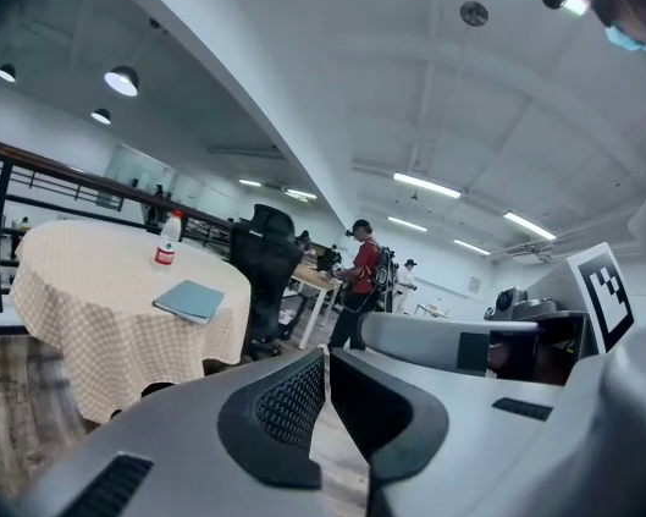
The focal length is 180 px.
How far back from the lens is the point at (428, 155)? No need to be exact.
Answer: Roughly 10 feet.
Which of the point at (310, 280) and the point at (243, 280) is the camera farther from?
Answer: The point at (310, 280).
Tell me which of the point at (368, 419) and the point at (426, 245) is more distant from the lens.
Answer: The point at (426, 245).
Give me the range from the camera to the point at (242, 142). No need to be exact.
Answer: Roughly 14 feet.
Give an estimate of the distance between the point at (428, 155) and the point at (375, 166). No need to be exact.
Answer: Roughly 4 feet.
